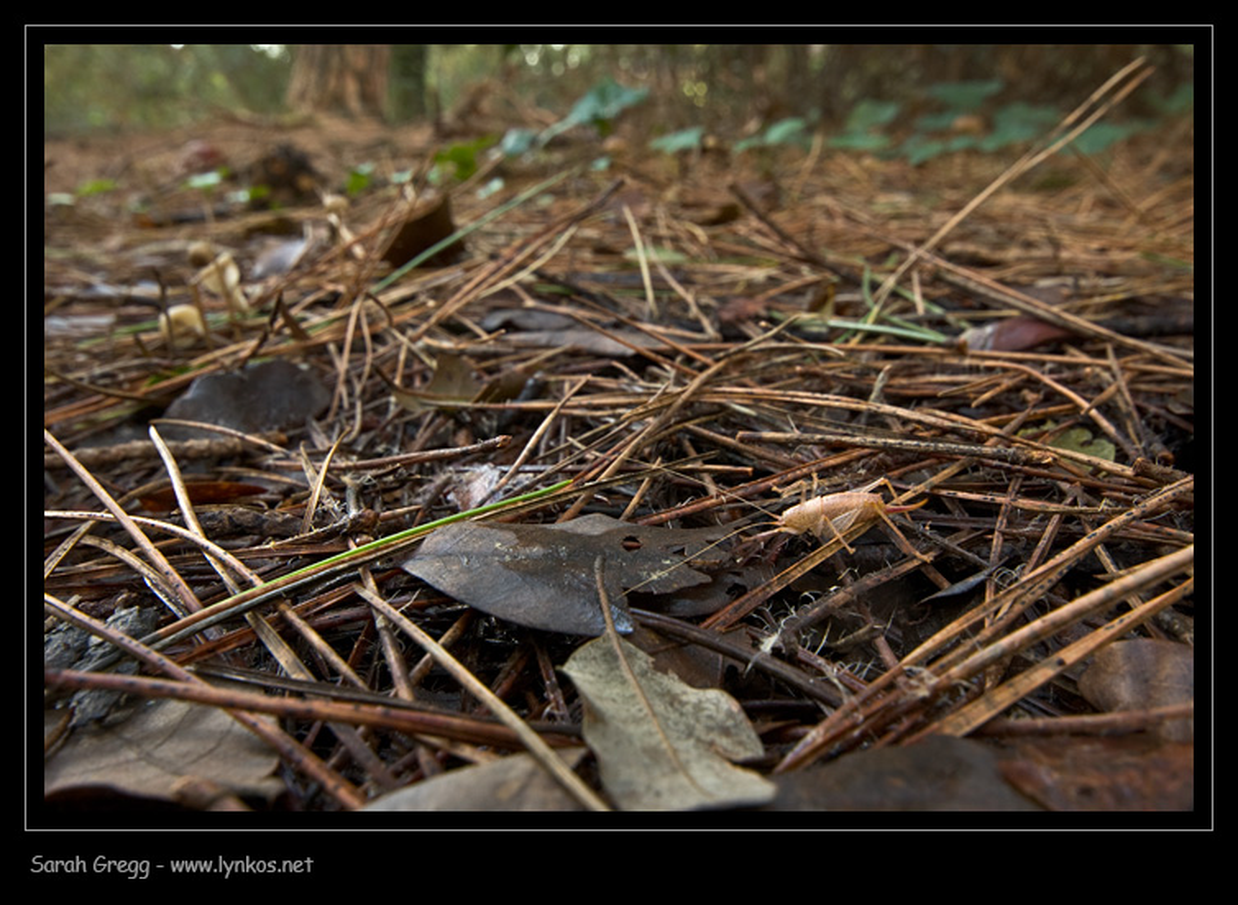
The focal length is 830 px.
From where the picture was taken, the small insect at (841, 516) is about 5.1 in away.
The distance between the lens and the curled dry leaf at (664, 735) is 4.0 in.
The longest measurement of the small insect at (841, 516) is around 1.1 in.
